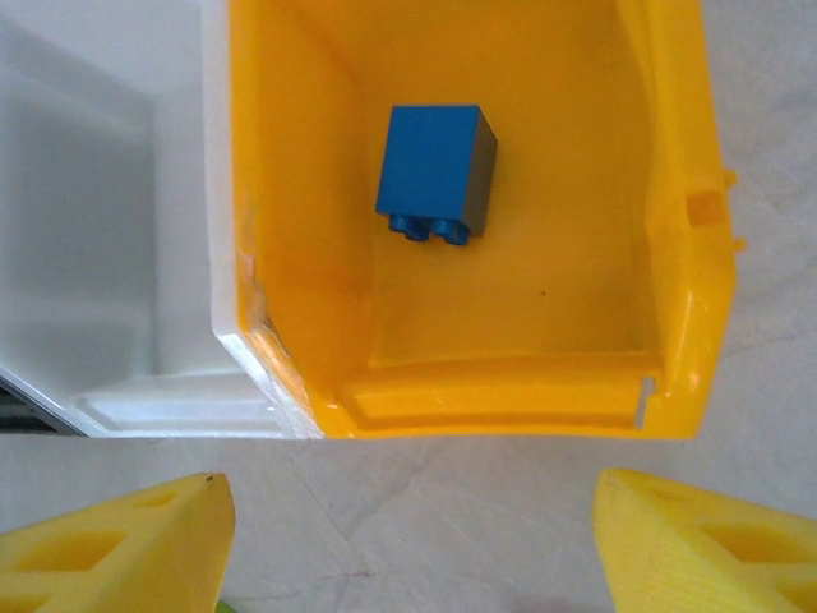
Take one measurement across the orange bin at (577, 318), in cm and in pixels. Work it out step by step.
Real size ≈ 12.1 cm
Opposite edges: (235, 219), (728, 219)
Size in the image = 728 − 235 = 493 px
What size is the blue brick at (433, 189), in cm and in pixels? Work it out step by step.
Real size ≈ 4.8 cm
Opposite edges: (426, 239), (447, 107)
Size in the image = √((447 − 426)² + (239 − 107)²) = 134 px
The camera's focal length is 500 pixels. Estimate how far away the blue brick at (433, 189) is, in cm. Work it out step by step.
Depth = focal length × real size / size in the image = 500 × 4.8 / 134 = 17.9 cm
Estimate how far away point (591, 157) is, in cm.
18.2
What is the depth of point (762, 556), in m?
0.070
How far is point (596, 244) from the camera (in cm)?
18.0
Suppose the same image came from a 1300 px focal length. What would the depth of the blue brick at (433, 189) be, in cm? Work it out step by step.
Depth = focal length × real size / size in the image = 1300 × 4.8 / 134 = 46.6 cm
